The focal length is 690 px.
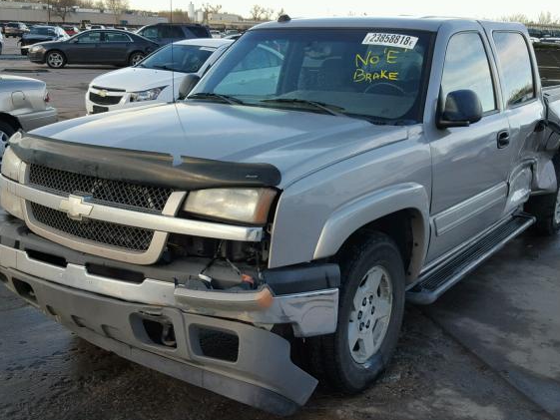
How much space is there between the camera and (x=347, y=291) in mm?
3143

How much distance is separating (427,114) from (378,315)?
46.3 inches

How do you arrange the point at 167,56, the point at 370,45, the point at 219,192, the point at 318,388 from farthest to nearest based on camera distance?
the point at 167,56
the point at 370,45
the point at 318,388
the point at 219,192

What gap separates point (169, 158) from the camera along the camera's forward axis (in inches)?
113

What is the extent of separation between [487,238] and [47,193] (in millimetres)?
3194

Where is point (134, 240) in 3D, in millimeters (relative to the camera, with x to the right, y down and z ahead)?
(-622, 132, 2956)

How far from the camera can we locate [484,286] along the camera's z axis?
5.31 m

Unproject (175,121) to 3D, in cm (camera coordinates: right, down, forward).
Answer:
(-56, -47, 367)

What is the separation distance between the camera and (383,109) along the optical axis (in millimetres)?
3932

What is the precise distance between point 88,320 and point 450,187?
2212mm

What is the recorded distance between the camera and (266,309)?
2.72 meters

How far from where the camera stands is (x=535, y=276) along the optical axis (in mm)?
5584

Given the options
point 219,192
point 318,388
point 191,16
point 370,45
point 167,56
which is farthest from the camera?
point 167,56

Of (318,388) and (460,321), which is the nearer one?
(318,388)

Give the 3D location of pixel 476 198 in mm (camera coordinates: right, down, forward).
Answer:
(1287, -78, 4513)

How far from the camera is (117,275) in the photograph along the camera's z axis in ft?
9.75

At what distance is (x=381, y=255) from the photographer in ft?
11.1

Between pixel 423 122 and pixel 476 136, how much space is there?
0.67 meters

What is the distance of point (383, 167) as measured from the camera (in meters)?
3.38

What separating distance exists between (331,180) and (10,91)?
6641 millimetres

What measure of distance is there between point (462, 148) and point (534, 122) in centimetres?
160

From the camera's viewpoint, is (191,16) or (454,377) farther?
(191,16)

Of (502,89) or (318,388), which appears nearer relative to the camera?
(318,388)
